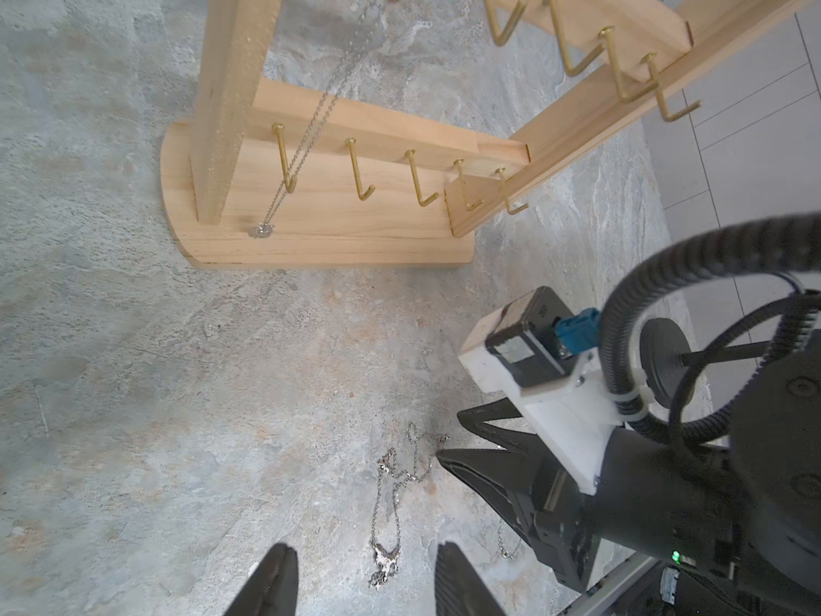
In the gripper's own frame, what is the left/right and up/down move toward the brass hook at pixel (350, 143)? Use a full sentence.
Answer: To line the gripper up with the brass hook at pixel (350, 143) in its own frame, it should move 0.8cm to the left and 8.9cm up.
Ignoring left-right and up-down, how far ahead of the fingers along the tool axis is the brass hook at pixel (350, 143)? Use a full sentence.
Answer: The remaining forward travel before the fingers are even with the brass hook at pixel (350, 143) is 14.9cm.
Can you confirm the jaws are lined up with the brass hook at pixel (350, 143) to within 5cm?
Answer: No
